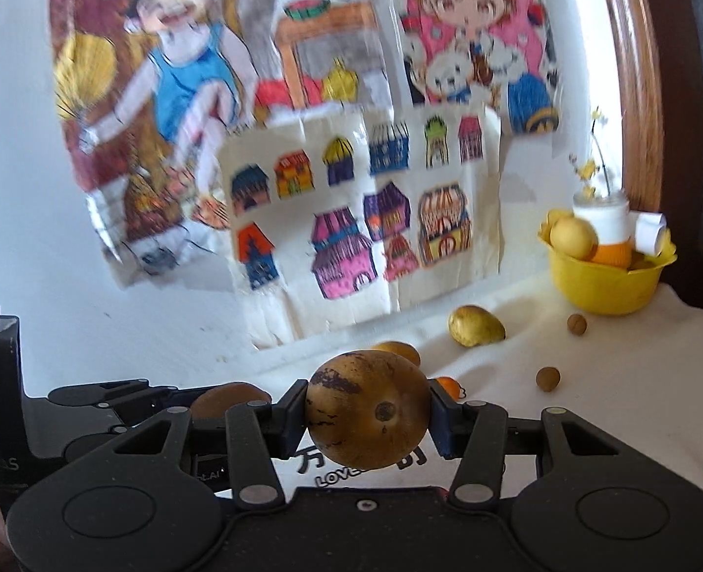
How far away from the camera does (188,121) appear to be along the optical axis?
13.24 inches

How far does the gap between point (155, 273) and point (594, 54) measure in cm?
71.5

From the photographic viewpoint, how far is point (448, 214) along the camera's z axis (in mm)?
467

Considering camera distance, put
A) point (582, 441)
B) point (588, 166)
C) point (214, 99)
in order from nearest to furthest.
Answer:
point (582, 441)
point (214, 99)
point (588, 166)

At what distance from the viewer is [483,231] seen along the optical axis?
0.49 metres

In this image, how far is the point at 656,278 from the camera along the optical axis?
0.36m

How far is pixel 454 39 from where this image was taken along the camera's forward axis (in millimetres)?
375

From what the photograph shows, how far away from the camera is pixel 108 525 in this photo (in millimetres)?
40

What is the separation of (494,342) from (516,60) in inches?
15.41

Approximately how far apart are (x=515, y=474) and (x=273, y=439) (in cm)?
28.1

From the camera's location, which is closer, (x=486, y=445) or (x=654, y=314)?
(x=486, y=445)

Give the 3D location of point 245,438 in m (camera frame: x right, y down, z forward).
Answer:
(-0.024, 0.034, 0.076)

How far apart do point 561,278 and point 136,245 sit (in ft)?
1.79

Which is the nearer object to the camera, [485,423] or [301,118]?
[485,423]

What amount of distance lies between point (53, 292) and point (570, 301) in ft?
2.33

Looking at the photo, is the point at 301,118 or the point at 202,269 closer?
the point at 301,118

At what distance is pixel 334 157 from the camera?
0.39m

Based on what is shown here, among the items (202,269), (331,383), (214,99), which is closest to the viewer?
(331,383)

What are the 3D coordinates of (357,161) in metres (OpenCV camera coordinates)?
(0.006, -0.142, 0.404)

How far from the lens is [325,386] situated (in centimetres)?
11.8

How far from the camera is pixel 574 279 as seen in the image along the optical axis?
417 millimetres

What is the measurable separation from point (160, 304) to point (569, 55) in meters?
0.69

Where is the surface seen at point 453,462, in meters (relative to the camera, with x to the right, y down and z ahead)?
(0.096, 0.167, 0.310)
